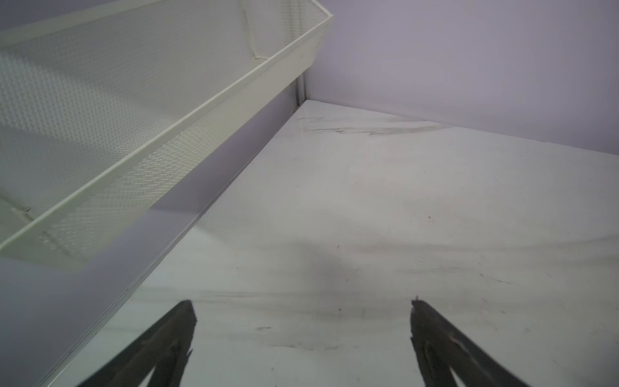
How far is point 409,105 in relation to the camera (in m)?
0.447

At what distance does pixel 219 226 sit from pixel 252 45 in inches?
10.02

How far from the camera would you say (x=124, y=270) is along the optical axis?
277 millimetres

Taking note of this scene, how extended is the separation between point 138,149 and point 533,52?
1.639 feet

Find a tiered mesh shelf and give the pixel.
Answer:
[134,100]

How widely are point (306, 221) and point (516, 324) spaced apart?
0.237 m

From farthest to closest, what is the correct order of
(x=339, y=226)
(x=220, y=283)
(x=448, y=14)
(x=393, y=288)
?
(x=448, y=14) > (x=339, y=226) > (x=220, y=283) > (x=393, y=288)

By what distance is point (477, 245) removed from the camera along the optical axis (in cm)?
25.9

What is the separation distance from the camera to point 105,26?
0.187 metres

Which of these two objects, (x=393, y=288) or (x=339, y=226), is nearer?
(x=393, y=288)

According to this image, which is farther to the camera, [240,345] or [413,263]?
[413,263]

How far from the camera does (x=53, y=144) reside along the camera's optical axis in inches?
6.86

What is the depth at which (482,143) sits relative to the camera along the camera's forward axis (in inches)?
14.54

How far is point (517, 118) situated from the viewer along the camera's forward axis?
37.4 centimetres

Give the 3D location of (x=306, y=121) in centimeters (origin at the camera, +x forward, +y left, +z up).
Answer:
(46.7, -0.3, 14.0)

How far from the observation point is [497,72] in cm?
35.0

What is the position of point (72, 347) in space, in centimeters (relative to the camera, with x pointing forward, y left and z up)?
(23.8, 25.6, -16.1)

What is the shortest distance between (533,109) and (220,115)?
0.486 m
